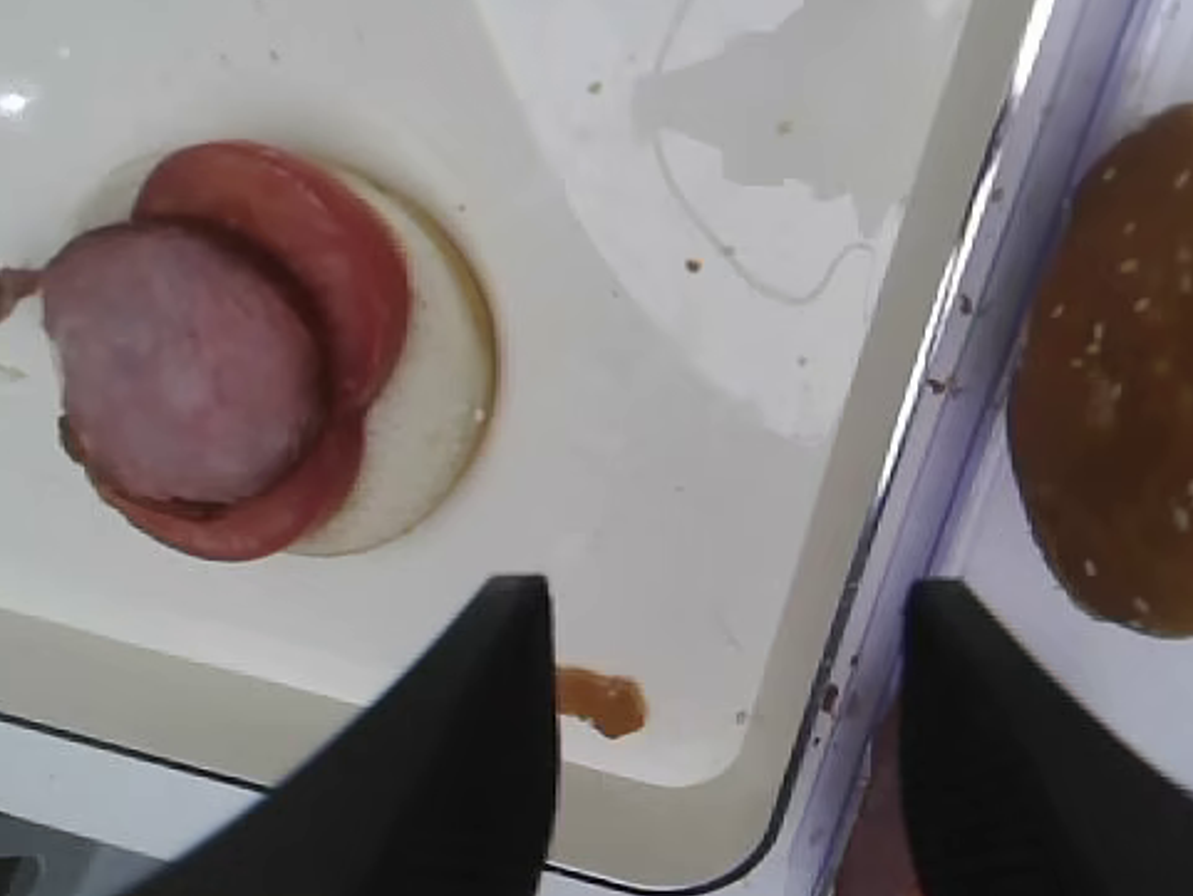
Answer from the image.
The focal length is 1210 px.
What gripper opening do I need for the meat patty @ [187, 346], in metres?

About 0.052 metres across.

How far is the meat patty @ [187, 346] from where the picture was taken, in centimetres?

Looks like 22.7 centimetres.

